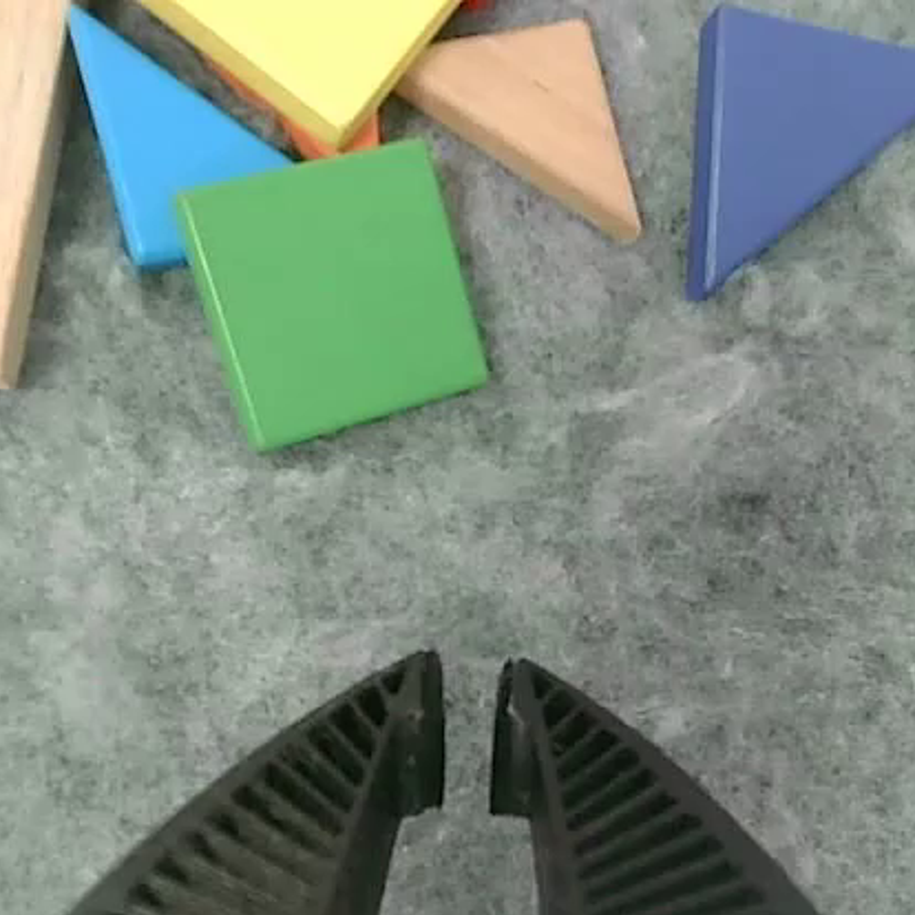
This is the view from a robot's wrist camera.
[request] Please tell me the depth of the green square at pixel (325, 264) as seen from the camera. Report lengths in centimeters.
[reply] The estimated depth of the green square at pixel (325, 264) from the camera is 13.8 centimeters.
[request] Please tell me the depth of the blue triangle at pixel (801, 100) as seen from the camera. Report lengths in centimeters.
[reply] The estimated depth of the blue triangle at pixel (801, 100) from the camera is 16.2 centimeters.
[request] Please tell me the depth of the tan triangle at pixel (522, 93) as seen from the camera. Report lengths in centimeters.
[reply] The estimated depth of the tan triangle at pixel (522, 93) from the camera is 15.4 centimeters.
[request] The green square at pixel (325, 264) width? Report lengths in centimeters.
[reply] In reality, the green square at pixel (325, 264) is 3.5 centimeters wide.
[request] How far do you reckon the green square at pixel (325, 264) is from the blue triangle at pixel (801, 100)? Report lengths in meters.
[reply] The actual distance between the green square at pixel (325, 264) and the blue triangle at pixel (801, 100) is close to 0.083 meters.
